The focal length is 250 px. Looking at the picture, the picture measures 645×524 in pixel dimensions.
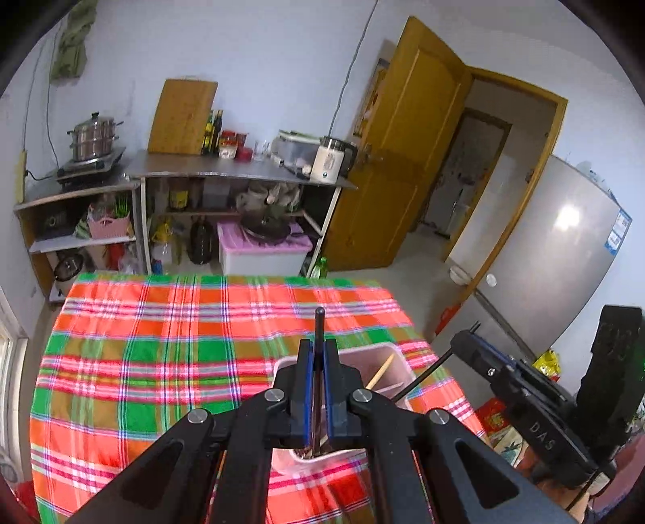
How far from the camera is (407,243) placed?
2.86 meters

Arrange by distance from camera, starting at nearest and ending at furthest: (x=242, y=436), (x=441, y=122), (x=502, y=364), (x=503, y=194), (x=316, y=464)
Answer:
1. (x=242, y=436)
2. (x=502, y=364)
3. (x=316, y=464)
4. (x=441, y=122)
5. (x=503, y=194)

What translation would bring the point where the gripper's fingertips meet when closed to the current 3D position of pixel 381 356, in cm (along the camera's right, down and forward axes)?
(7.3, 5.3, 14.7)

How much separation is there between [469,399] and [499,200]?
223.0 centimetres

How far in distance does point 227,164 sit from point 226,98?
17.80 inches

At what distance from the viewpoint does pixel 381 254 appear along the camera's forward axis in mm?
2043

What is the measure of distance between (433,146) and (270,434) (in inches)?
77.41

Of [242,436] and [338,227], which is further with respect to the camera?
[338,227]

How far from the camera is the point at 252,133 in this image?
4.104ft

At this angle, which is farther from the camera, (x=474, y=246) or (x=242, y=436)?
(x=474, y=246)

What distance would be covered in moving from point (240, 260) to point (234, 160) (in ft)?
1.80

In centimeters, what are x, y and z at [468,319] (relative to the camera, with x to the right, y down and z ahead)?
(72.5, 18.5, 104.5)

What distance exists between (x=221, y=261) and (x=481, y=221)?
8.862 ft

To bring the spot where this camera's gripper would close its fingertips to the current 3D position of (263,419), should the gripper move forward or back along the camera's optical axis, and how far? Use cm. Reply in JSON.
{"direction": "back", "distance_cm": 6.2}

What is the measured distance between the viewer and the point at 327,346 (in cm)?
11.7

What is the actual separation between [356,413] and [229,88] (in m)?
1.54

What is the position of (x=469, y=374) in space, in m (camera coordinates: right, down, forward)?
(0.777, 0.479, 1.047)

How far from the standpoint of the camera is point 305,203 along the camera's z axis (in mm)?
1624

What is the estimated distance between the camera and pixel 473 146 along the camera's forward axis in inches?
101.33

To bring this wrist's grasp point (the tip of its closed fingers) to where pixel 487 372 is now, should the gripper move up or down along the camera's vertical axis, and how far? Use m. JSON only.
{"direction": "down", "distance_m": 0.025}

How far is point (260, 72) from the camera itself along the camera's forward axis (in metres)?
1.00

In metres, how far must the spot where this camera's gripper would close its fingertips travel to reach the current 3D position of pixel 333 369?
0.03

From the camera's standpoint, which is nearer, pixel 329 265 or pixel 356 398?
pixel 356 398

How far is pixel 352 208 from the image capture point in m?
1.56

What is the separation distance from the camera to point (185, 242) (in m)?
1.43

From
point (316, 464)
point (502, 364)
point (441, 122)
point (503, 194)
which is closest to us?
point (502, 364)

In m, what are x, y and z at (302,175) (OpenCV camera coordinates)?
(-0.086, -0.543, 1.182)
